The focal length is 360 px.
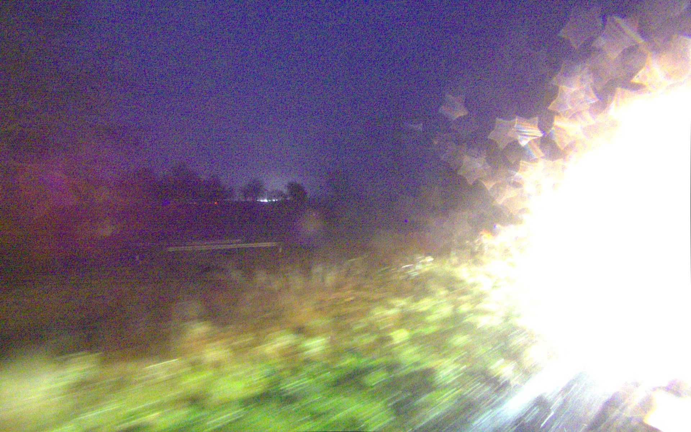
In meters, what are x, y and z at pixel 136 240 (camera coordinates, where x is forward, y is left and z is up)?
(38.31, 21.86, -2.91)

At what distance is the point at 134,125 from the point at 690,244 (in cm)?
2553

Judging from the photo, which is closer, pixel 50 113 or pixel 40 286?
pixel 40 286

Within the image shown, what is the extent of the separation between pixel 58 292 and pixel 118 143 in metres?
7.82

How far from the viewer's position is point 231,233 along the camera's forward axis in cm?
5493

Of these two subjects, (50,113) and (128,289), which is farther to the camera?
(50,113)

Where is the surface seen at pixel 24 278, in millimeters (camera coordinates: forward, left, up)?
(19492, 17267, -3517)

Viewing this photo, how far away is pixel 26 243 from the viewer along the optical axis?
69.9 ft

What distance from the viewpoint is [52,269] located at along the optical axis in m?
22.5

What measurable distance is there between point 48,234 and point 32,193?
3223mm

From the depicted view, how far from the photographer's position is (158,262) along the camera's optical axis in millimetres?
26803

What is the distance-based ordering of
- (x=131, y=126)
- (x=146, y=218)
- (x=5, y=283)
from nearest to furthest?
(x=5, y=283) < (x=131, y=126) < (x=146, y=218)

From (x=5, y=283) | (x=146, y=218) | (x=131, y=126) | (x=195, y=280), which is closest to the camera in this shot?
(x=5, y=283)

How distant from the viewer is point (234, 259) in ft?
97.3

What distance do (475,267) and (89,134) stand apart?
65.2 feet

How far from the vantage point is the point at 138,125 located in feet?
69.0

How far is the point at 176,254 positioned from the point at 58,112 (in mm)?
13872

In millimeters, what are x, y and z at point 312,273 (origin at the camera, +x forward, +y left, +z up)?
(17035, 1333, -2812)

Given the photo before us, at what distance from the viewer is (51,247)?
23663mm

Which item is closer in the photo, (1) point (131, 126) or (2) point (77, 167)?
(1) point (131, 126)

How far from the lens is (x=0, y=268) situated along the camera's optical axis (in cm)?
1857

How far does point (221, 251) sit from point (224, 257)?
3.58ft

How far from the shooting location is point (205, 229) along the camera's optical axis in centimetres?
7046
